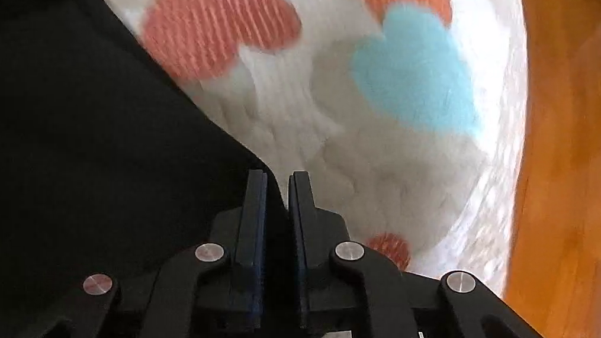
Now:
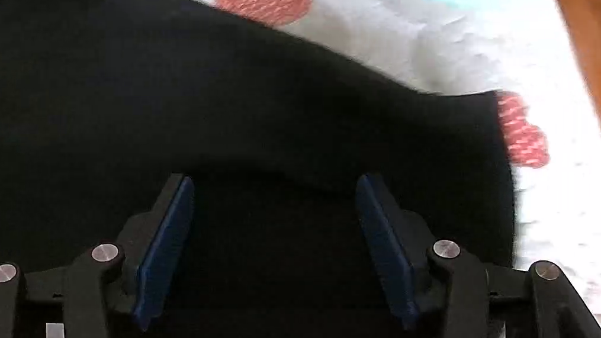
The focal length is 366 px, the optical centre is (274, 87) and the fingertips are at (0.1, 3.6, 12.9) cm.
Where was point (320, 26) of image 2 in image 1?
[227, 97]
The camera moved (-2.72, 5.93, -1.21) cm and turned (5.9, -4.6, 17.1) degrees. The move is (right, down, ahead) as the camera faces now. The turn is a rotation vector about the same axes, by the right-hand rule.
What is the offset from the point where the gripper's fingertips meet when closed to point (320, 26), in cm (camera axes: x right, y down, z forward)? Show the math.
Same point in image 1: (227, 97)
Lens distortion: small
Corrected for the turn = (227, 97) rotated by (-5.9, 4.6, -17.1) degrees = (267, 143)
Shift in y = 143 - 26 = 117 px
Pixels from centre = 143 - 87 = 56 px
Depth = (focal length * move down - pixels from centre * move ahead) / shift = (366 * 5.93 - 56 * (-1.21)) / 117 = (2170.38 - (-67.76)) / 117 = 2238.14 / 117 = 19.1 cm
Right of the camera = (x - centre x) * depth / focal length = (320 - 274) * 19.1 / 366 = 2.4 cm
Down from the camera = (y - centre y) * depth / focal length = (26 - 87) * 19.1 / 366 = -3.2 cm
Offset = (right, down, depth) - fingertips = (2.4, -3.2, 19.1) - (0.1, 3.6, 12.9) = (2.3, -6.8, 6.2) cm
Would closing now pinch that exact spot? no
